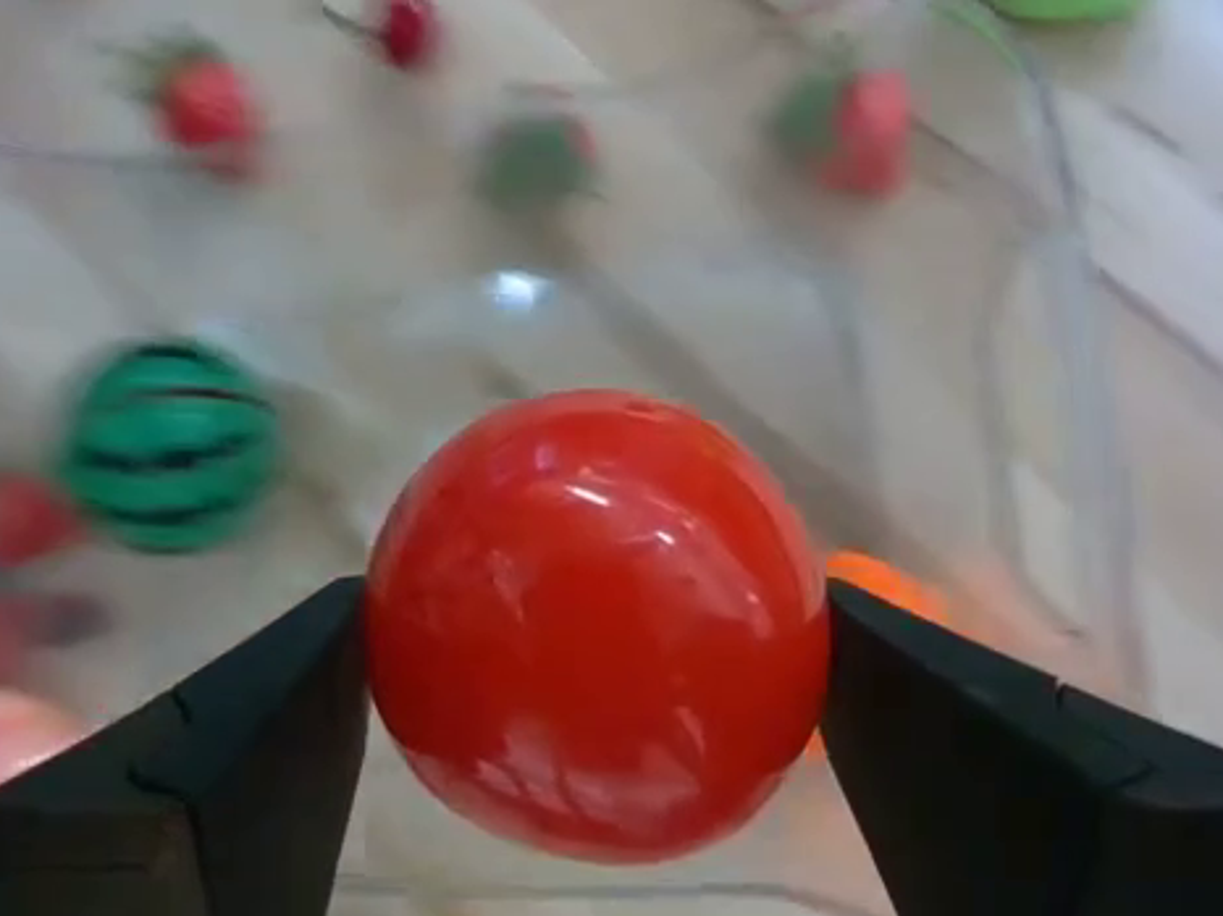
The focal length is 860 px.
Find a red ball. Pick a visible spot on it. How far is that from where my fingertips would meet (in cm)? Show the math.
Where the fingertips would meet: pixel (613, 618), depth ≈ 10.9 cm
Red ball: pixel (599, 631), depth ≈ 7.8 cm
Ahead = object depth − fingertip depth = 7.8 − 10.9 = -3.1 cm
Right of the fingertips ≈ -0.4 cm
Down from the fingertips ≈ -0.4 cm
Total distance = √(ahead² + right² + down²) = √((-3.1)² + (-0.4)² + (-0.4)²) = 3.2 cm
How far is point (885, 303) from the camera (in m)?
0.250
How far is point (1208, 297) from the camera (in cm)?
23.5
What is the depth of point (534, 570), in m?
0.080
